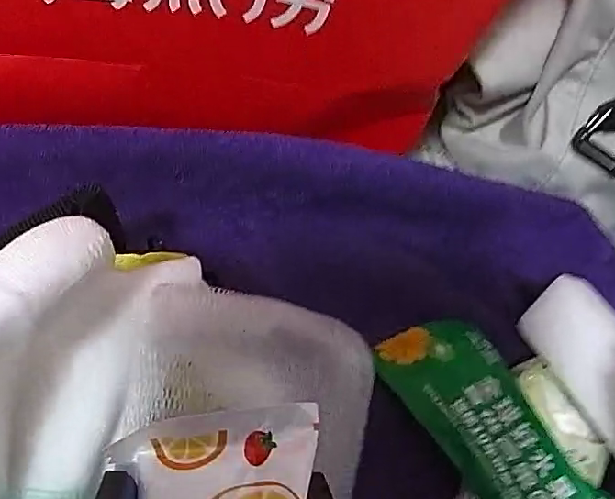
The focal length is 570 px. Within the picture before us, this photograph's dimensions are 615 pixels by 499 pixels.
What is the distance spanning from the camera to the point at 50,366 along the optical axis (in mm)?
110

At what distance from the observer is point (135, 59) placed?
7.39 inches

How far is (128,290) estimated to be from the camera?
0.125m

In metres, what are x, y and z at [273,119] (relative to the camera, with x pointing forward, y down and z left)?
(0.221, -0.052, 0.012)

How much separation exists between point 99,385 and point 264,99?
133 mm

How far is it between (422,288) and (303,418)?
135 mm

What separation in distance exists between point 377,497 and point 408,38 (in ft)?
0.542

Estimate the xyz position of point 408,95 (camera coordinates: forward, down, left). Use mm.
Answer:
(225, -64, -42)

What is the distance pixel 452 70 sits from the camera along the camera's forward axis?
218 mm

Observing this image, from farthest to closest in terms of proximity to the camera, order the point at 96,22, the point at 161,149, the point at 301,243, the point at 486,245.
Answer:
the point at 486,245
the point at 301,243
the point at 161,149
the point at 96,22

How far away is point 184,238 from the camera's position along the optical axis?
20.7 centimetres

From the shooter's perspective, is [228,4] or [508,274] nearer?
[228,4]

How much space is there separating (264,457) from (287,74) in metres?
0.144

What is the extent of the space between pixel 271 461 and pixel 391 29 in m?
0.156

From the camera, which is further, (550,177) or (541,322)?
(550,177)

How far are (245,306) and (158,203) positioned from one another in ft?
0.257

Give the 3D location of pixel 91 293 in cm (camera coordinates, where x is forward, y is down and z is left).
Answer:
(11.5, 0.9, 4.6)

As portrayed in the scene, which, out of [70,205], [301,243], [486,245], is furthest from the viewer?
[486,245]

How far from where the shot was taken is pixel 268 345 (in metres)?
0.147

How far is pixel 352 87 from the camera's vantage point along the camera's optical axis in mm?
215

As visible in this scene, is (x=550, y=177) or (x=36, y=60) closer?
(x=36, y=60)

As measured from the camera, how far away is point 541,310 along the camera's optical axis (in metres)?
0.210

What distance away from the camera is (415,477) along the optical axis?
0.189 meters
